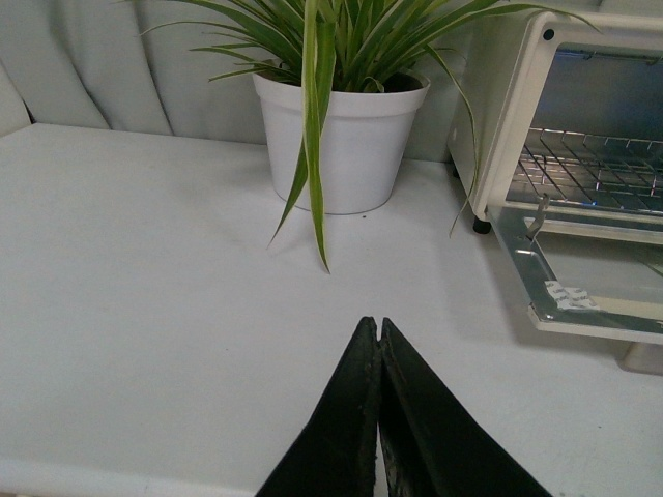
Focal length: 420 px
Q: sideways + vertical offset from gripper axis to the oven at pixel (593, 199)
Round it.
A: right 9 in, down 3 in
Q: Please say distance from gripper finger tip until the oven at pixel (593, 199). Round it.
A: 15 in
